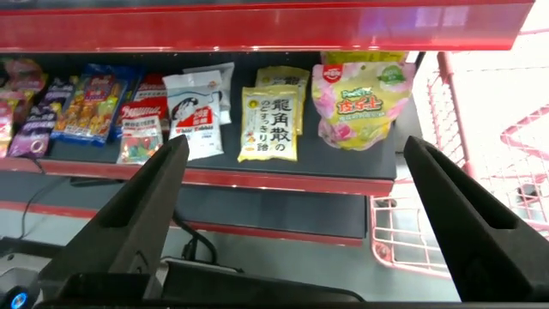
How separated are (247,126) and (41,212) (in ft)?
3.515

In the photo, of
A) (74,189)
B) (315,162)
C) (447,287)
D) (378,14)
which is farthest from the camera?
(74,189)

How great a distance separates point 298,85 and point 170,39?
1.445 ft

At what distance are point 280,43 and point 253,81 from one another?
1.588ft

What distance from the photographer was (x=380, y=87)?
18.77 inches

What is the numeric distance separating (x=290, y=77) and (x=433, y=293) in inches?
31.93

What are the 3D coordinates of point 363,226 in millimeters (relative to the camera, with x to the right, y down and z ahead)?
(313, 242, 945)

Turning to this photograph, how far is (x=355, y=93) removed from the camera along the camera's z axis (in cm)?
48.8

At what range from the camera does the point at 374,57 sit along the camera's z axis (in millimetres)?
503

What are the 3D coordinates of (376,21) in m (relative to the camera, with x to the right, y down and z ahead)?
(0.084, -0.105, 0.221)

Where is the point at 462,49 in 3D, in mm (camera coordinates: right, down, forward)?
(157, -86, 226)

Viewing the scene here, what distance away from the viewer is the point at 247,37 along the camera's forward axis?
239 mm

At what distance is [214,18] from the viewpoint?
0.232 m

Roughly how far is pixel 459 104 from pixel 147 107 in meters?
0.628

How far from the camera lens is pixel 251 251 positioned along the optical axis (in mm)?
1012

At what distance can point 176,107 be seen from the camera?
0.664 m

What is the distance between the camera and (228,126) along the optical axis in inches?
26.40

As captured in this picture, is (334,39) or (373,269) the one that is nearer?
(334,39)

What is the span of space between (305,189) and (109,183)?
84.2cm

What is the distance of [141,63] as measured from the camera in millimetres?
767

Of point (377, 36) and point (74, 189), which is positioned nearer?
point (377, 36)

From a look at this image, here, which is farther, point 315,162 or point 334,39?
point 315,162

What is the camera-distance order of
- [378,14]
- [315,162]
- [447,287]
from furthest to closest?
[447,287] > [315,162] > [378,14]
